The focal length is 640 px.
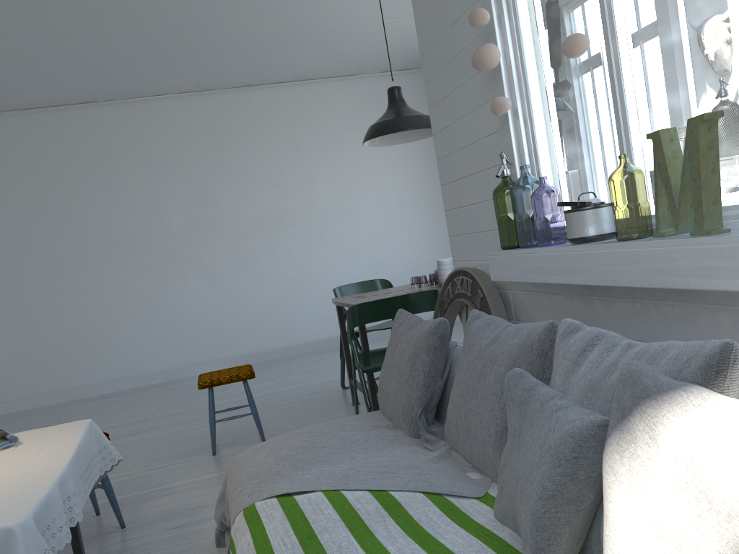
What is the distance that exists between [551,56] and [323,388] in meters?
4.45

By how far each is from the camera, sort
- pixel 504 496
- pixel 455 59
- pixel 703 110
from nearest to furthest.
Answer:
pixel 504 496, pixel 703 110, pixel 455 59

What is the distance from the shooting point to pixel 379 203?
356 inches

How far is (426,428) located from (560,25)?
1632mm

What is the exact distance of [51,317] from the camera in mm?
8061

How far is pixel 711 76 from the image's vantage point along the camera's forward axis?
178 centimetres

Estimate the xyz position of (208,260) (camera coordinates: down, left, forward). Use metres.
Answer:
(-0.37, 2.14, 8.50)

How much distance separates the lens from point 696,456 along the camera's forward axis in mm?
1110

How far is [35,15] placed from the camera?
17.5ft

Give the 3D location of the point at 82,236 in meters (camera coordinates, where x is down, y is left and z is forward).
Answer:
(-0.66, 3.64, 8.12)

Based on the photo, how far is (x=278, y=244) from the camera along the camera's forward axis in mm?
8712

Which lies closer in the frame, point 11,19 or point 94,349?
point 11,19

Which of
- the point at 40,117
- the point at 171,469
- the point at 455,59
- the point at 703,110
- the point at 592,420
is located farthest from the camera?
the point at 40,117

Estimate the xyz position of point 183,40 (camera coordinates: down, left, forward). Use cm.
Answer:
(-251, 188, 647)

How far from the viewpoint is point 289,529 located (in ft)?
6.51

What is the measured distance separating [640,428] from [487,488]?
89cm

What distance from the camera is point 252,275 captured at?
8643 millimetres

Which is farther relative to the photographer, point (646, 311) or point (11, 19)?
point (11, 19)

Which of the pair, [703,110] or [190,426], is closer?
[703,110]

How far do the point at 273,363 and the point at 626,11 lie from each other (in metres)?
6.93

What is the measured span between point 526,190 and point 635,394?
23.1 ft

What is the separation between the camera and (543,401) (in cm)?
165

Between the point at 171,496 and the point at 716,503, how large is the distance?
356 cm
